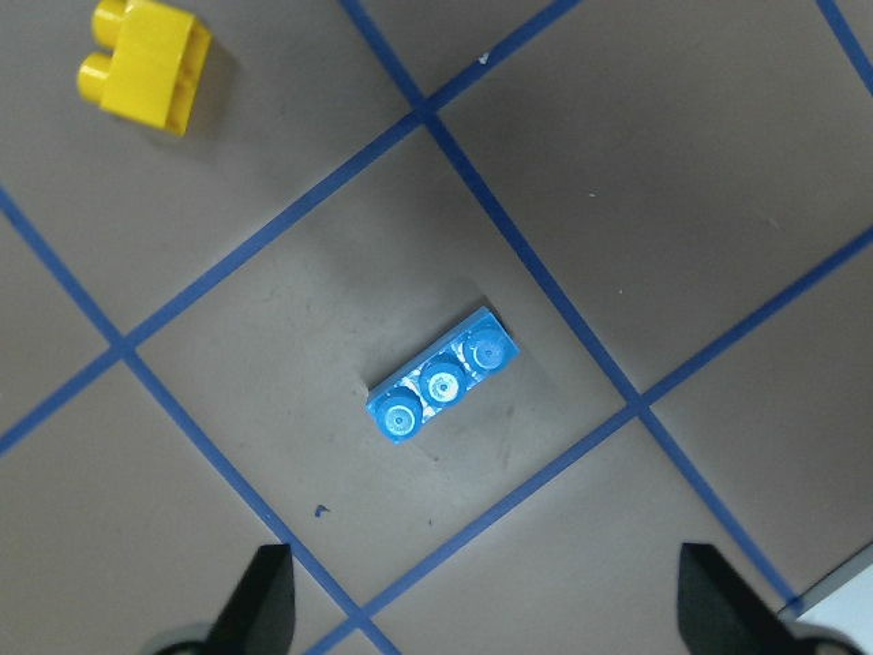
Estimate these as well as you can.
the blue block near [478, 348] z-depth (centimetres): 38.4
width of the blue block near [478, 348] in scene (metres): 0.038
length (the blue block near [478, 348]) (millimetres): 97
